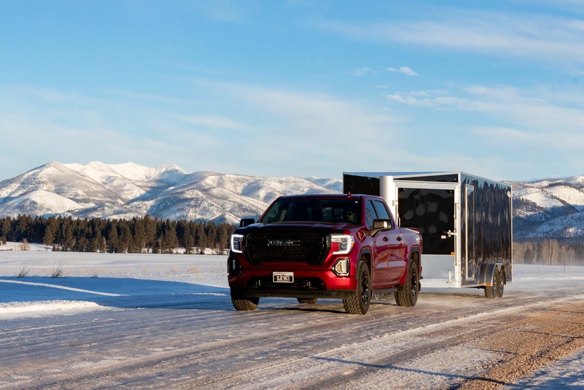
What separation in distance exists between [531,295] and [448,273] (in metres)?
4.94

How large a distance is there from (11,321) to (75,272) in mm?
23206

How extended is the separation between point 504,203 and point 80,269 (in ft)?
81.7

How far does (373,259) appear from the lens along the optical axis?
13.7 m

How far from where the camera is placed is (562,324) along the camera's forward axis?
1235cm

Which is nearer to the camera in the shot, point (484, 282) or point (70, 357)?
point (70, 357)

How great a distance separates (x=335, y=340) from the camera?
9.76m

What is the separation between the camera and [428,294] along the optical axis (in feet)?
69.4

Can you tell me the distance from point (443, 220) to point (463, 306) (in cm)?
217

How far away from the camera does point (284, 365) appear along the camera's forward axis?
770 cm

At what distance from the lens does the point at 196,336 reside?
9.96m

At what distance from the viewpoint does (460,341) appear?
391 inches

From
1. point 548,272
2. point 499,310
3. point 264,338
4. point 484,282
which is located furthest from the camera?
point 548,272

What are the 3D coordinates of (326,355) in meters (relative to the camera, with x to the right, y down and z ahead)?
(0.38, 1.77, 8.43)

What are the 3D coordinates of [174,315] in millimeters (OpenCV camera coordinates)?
(-1972, 2023, 12837)

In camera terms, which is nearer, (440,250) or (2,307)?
(2,307)

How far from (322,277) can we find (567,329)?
154 inches

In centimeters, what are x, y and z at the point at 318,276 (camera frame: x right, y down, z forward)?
(45, 135, 1266)

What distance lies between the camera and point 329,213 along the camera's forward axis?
46.7 feet

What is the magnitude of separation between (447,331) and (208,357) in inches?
168

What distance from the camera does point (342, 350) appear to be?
8.86 m

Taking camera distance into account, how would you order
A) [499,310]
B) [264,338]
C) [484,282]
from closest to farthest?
1. [264,338]
2. [499,310]
3. [484,282]

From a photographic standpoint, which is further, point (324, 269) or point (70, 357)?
point (324, 269)
